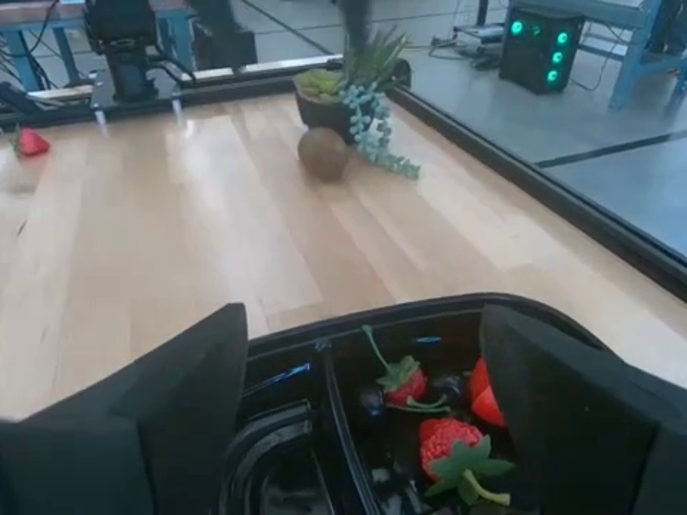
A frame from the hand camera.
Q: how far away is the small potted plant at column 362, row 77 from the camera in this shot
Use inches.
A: 20.9 inches.
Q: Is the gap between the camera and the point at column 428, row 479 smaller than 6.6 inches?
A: No.
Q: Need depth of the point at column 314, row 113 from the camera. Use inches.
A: 21.1 inches.
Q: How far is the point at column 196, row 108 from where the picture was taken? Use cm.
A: 69.7 centimeters.
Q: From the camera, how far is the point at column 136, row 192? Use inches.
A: 18.9 inches.
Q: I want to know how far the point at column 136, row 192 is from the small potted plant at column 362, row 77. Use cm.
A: 28.2 centimeters.
